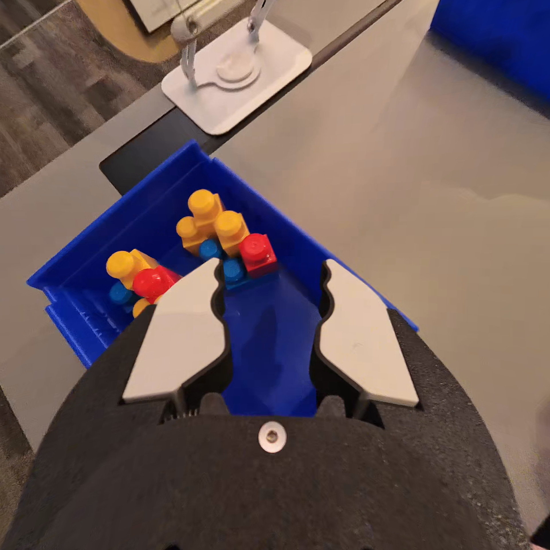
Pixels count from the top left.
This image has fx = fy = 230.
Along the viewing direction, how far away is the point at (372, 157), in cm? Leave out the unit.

33.6

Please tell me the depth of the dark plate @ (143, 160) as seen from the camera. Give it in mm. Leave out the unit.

364

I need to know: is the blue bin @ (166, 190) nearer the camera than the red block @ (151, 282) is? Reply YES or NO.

NO

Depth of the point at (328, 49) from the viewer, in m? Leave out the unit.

0.390

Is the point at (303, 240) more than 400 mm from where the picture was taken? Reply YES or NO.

NO

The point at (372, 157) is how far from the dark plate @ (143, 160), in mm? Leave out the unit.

351

